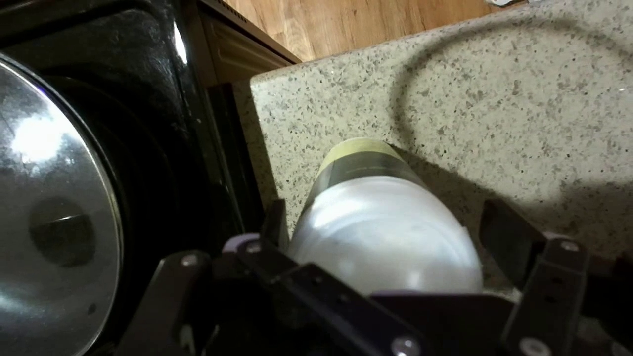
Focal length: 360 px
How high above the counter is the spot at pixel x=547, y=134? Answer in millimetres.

Its height is 0 mm.

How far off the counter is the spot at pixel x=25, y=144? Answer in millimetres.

Its height is 134 mm.

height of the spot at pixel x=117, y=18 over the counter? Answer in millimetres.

It's 54 mm up.

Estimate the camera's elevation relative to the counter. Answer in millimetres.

The camera is at 351 mm.

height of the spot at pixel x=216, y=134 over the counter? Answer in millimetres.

Its height is 46 mm.

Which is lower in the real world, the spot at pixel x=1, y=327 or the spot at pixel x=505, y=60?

The spot at pixel x=505, y=60 is lower.

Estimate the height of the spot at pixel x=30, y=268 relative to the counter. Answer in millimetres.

It's 71 mm up.

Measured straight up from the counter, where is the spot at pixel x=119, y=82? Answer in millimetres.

It's 53 mm up.

